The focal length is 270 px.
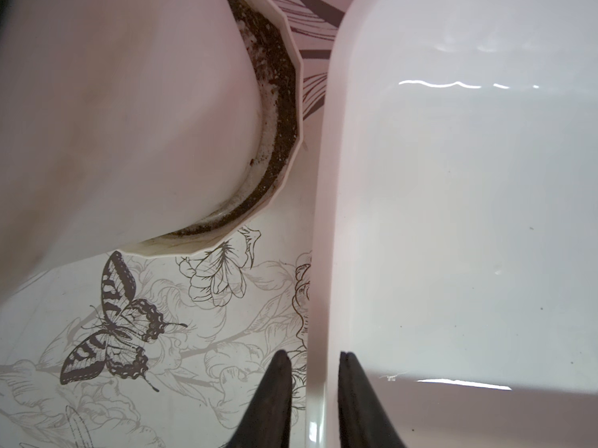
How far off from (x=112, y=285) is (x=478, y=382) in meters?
0.238

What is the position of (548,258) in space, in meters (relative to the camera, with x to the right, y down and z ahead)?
(0.147, 0.019, 0.149)

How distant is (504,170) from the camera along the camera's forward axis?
0.146 m

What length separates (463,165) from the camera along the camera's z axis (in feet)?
0.485

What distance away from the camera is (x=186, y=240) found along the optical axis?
16.9 centimetres

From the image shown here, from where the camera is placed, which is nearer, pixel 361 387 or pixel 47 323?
pixel 361 387

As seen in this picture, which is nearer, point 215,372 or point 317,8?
point 317,8

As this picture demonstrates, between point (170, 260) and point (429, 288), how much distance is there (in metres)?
0.162

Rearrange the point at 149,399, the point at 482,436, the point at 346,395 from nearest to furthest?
the point at 346,395
the point at 482,436
the point at 149,399

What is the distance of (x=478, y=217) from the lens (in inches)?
5.92

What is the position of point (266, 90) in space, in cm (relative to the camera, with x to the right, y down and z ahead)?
(-1.9, -7.6, 16.1)

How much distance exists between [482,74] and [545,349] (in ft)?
0.514

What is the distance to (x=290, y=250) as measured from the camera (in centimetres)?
16.9

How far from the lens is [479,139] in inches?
5.73

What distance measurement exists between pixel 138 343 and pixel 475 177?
0.756 ft

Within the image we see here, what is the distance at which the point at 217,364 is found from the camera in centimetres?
17.9

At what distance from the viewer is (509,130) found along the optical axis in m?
0.143

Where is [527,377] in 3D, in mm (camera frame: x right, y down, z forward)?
(140, 88, 158)

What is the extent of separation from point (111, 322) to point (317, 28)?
218 mm

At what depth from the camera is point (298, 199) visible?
166mm

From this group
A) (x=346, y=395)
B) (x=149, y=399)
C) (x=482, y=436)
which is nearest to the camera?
(x=346, y=395)

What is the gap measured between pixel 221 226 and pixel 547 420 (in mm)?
229

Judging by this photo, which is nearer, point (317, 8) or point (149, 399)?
point (317, 8)
